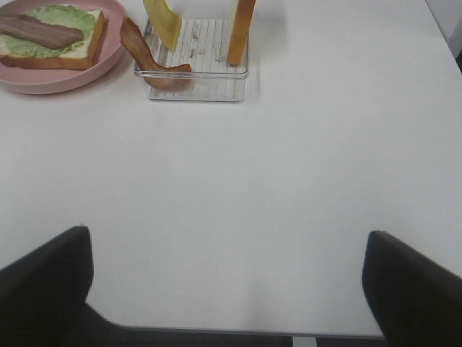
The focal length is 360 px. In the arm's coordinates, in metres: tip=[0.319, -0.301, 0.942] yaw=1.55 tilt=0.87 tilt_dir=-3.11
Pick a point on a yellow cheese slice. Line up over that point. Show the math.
Yellow cheese slice: pixel (242, 18)
Where the gripper would land: (239, 319)
Gap right in the picture ≈ 0.009 m
Gap up in the picture ≈ 0.317 m
Picture right, in the arm's axes = (cos(yaw), sin(yaw)) = (cos(1.55), sin(1.55)) = (0.021, 1.000)
Picture up, in the arm's axes = (-sin(yaw), cos(yaw)) = (-1.000, 0.021)
Move = gap right × picture right + gap up × picture up = 0.009 × (0.021, 1.000) + 0.317 × (-1.000, 0.021) = (-0.317, 0.016) m
New position = tip + move = (0.319, -0.301) + (-0.317, 0.016) = (0.002, -0.285) m
Distance to move = √((-0.317)² + 0.016²) = 0.317 m
Already lined up (within 0.02 m)? 0.317 ≥ 0.02, so no
